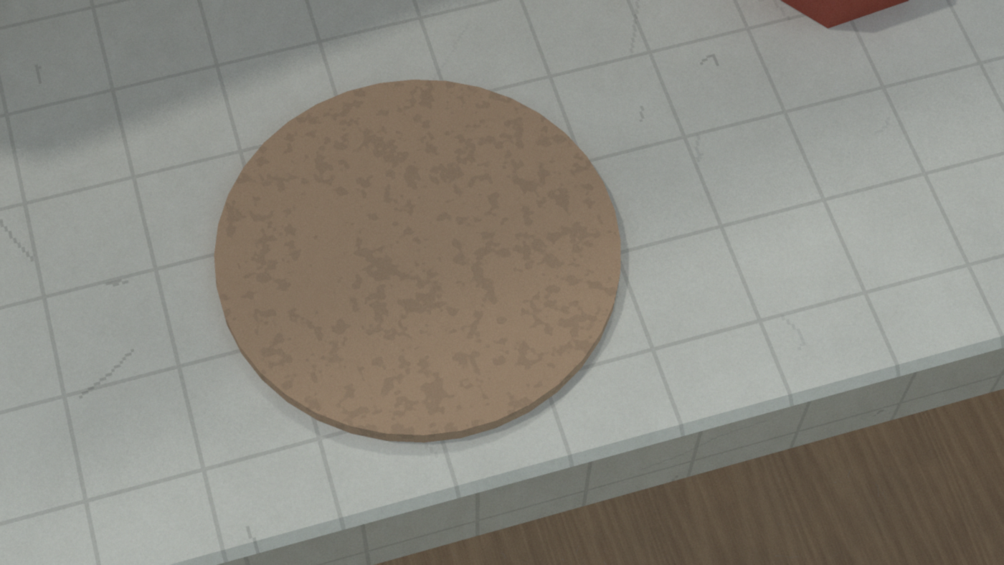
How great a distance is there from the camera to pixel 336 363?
0.39 metres

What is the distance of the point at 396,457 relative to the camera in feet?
1.25

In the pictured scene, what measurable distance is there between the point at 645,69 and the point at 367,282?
8.7 centimetres

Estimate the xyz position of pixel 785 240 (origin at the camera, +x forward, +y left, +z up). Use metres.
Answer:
(0.406, -0.064, 0.009)

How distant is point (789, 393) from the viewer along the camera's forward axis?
38.9 cm

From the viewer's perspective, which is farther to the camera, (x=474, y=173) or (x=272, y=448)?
(x=474, y=173)

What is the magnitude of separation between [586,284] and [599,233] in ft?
0.04

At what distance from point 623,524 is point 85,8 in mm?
845

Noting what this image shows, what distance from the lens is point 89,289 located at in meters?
0.40

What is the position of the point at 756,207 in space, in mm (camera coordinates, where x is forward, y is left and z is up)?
(410, -58, 17)

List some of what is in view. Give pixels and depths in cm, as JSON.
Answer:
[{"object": "coaster", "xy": [417, 260], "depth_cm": 39.8}]

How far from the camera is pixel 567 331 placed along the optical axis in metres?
0.39

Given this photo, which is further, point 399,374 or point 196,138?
point 196,138

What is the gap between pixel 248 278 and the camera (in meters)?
0.40

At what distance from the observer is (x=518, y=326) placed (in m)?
0.39

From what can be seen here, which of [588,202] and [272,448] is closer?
[272,448]

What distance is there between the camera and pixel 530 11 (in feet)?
1.43

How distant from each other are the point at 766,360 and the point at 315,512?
4.04 inches
